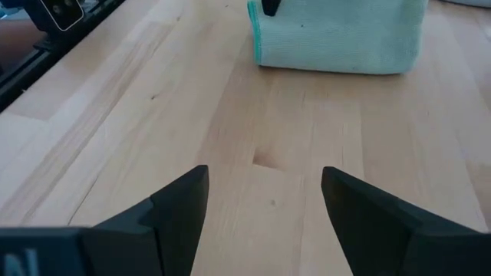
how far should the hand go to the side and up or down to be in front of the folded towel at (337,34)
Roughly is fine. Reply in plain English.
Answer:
It needs 8 cm to the right and 7 cm up.
